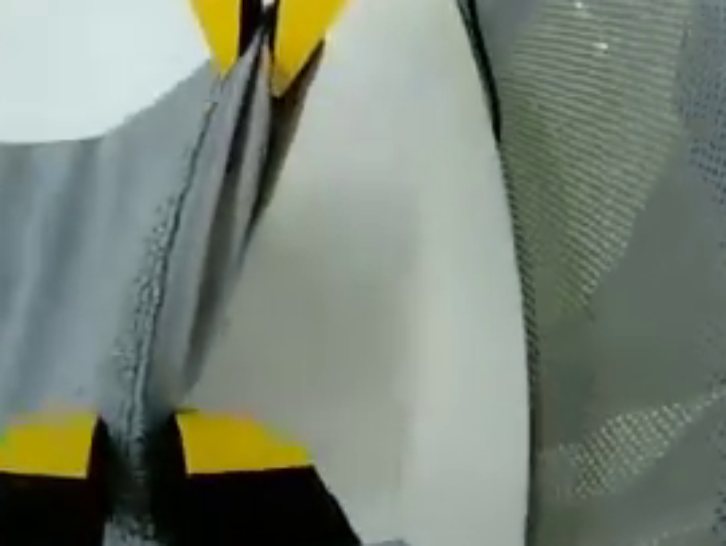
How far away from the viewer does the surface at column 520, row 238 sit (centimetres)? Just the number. 26.5
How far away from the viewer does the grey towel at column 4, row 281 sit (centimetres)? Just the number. 23.5
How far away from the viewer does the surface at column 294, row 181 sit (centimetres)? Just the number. 26.6
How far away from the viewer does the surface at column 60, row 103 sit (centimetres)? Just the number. 28.3
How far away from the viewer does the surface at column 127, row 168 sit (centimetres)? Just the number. 26.1
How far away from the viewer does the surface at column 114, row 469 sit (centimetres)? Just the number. 10.5
